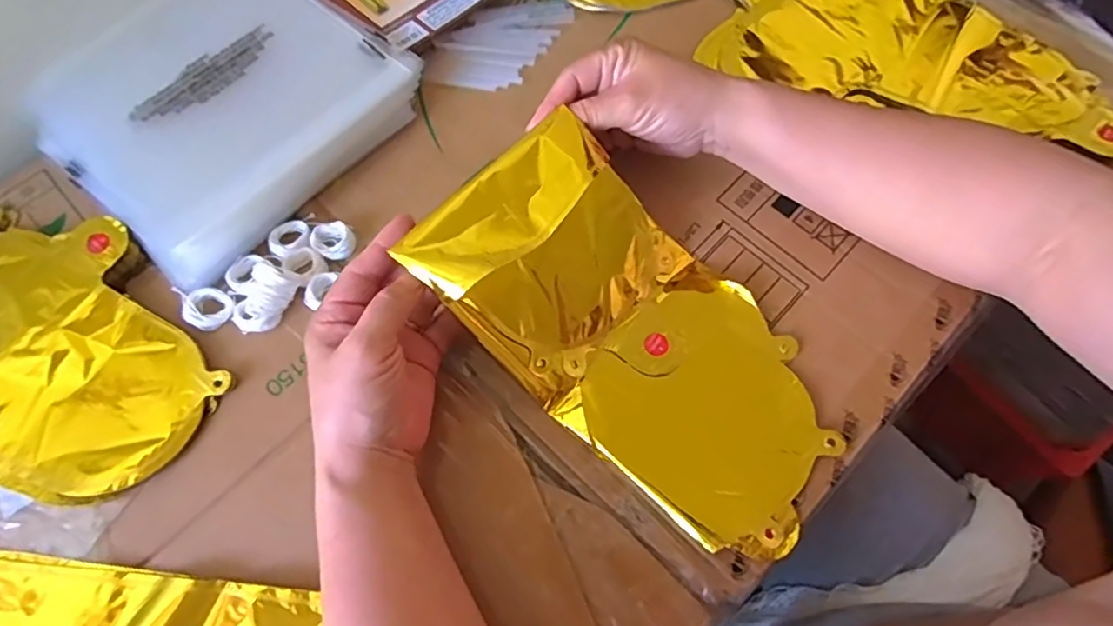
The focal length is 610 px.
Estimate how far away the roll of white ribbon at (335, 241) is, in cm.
41.8
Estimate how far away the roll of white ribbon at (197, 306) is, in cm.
39.7
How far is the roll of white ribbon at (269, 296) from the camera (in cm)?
39.4
